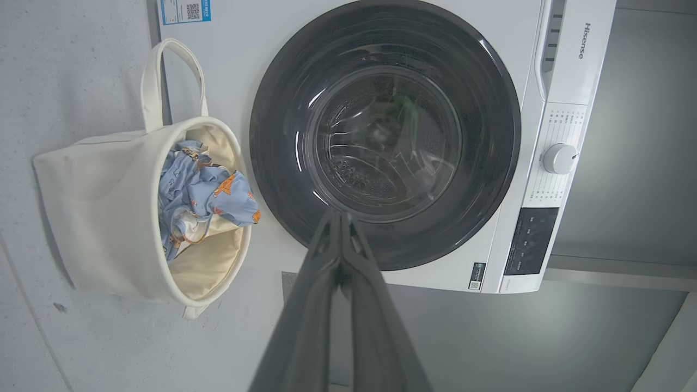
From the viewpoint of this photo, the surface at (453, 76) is 451 millimeters away.
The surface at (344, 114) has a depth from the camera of 518 millimeters.
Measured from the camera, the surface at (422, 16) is 414 millimeters away.
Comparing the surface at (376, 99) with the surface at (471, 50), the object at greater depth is the surface at (376, 99).
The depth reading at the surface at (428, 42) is 434 millimeters.
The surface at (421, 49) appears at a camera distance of 444 millimeters.
